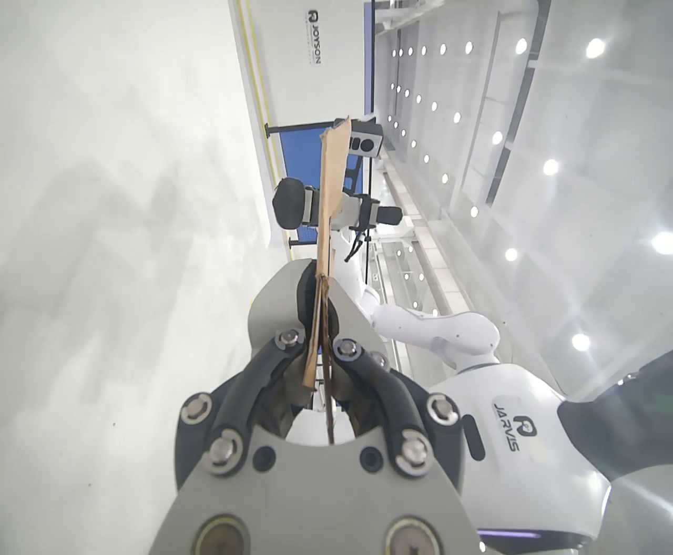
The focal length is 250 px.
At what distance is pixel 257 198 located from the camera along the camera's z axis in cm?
60.3

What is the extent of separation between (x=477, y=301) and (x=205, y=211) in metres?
5.761

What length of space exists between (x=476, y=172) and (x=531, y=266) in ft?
7.091

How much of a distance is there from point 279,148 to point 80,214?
3.167 m

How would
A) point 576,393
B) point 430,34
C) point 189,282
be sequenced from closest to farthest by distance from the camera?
point 189,282, point 576,393, point 430,34

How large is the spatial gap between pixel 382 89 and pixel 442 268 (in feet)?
16.607

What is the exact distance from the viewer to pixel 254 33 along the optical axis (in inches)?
84.33

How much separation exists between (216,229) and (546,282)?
4.925m

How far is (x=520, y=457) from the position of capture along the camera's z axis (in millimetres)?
342

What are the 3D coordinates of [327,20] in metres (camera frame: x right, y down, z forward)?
(0.056, -2.264, 2.035)

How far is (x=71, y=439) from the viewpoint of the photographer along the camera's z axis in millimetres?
158

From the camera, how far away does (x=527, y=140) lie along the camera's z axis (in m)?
3.702

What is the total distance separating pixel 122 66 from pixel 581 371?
5.118 meters

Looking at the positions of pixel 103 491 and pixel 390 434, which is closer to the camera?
pixel 390 434

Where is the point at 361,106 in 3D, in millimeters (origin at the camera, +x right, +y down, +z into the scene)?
(405, -1780, 2483)

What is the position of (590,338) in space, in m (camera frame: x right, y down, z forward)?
(3.636, 0.756, 3.140)

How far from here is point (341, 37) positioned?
210.5cm

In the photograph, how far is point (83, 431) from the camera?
16.8 centimetres

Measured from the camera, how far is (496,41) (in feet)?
12.412

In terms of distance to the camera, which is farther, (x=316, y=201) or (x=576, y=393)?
(x=576, y=393)

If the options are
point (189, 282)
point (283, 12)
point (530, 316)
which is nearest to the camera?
point (189, 282)

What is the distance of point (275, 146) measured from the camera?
9.537ft

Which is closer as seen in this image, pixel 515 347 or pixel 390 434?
pixel 390 434
